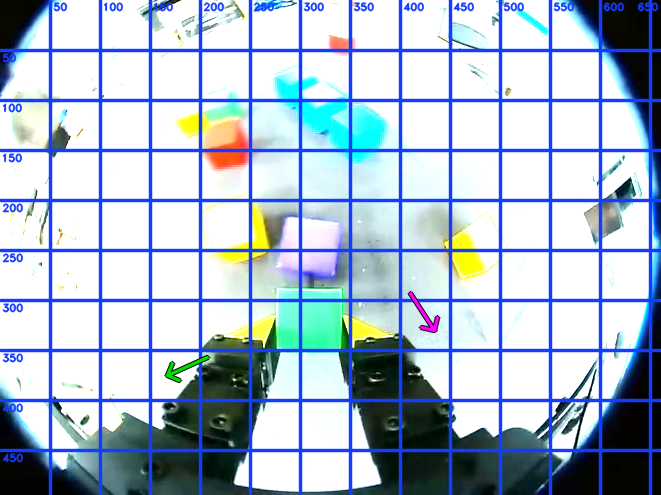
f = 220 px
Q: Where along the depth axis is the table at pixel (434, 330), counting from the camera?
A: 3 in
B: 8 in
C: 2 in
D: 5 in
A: D
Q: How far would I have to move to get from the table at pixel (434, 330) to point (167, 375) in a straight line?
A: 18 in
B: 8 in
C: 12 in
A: B
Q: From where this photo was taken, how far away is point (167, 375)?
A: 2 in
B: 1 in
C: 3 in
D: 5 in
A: D
